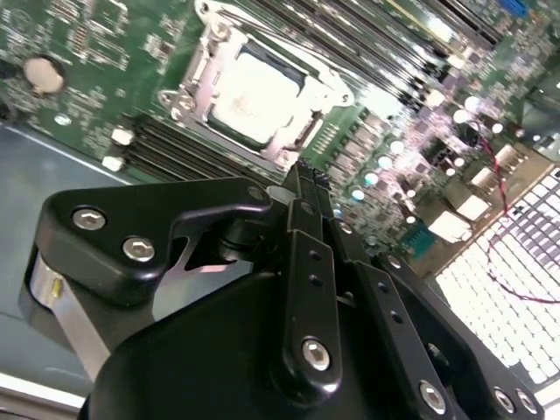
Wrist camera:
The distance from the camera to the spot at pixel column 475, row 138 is 20.7 cm.
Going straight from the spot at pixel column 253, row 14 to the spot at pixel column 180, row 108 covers 6.8 cm.
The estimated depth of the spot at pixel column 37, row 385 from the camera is 11.5 cm.
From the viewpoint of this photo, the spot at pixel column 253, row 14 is 18.6 cm away.
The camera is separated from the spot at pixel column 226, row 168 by 23.3 cm.
